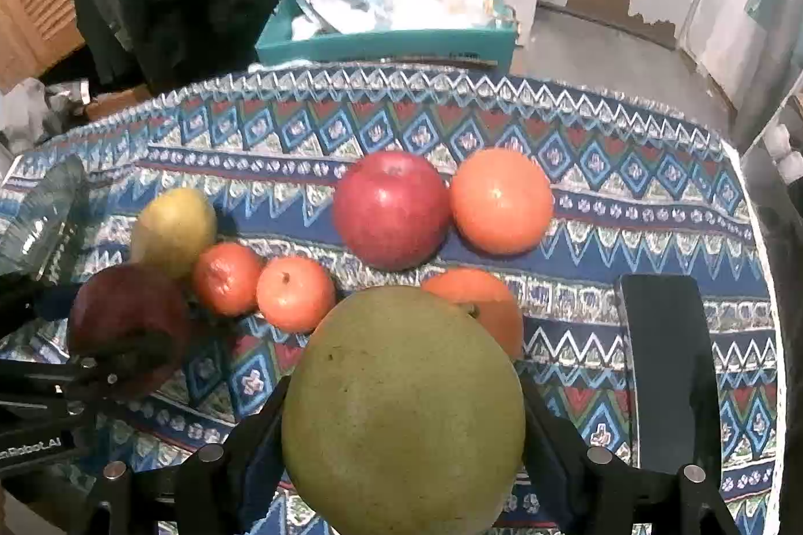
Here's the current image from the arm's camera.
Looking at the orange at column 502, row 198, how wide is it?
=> 6.3 centimetres
